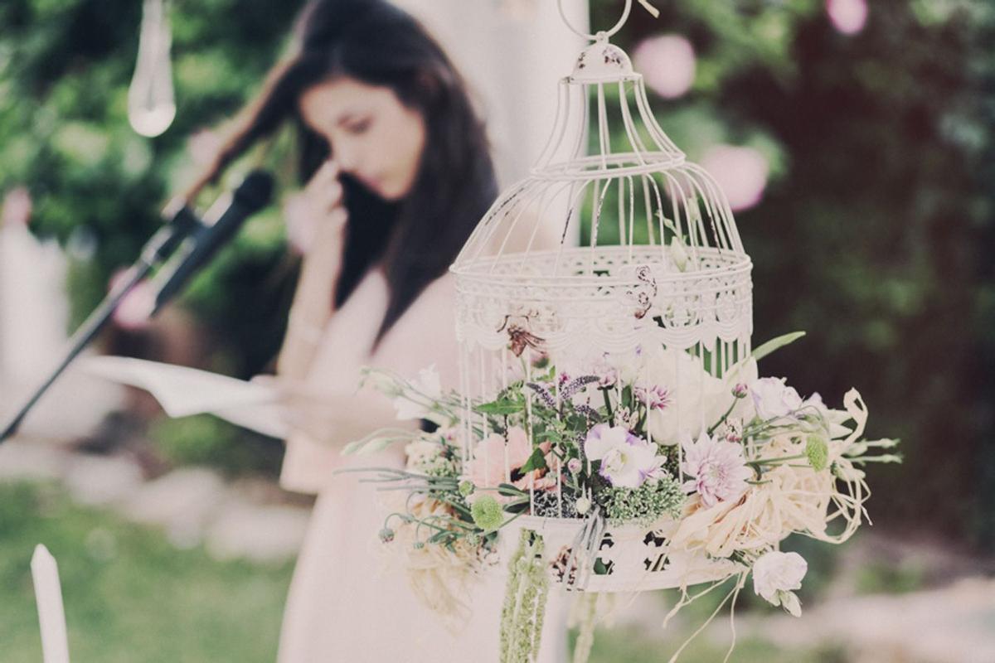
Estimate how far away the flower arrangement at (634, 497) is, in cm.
189.5
